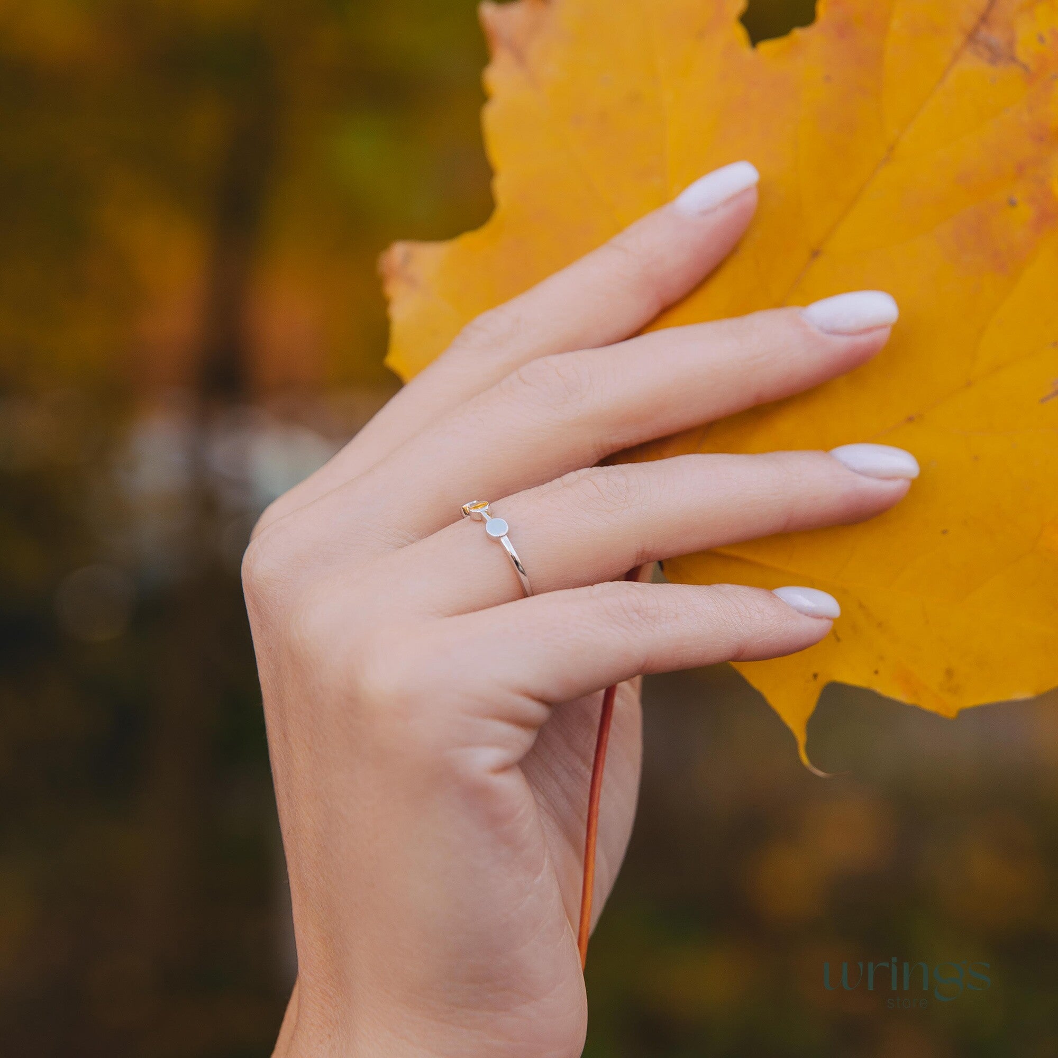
Looking at this photo, what's the depth of the leaf stem? 18.5 cm
what is distance between the leaf stem at <592, 804> and the silver ring at <497, 534> 4.8 cm
The silver ring is how far from the camera? 17.2 cm
What's the distance to the surface at <414, 662> from the camera position? 16.6 cm
Give the depth of the surface at <928, 624> relative to the camera. 17.7 cm
Give me the range from the camera to the surface at <809, 57>. 17.9 cm
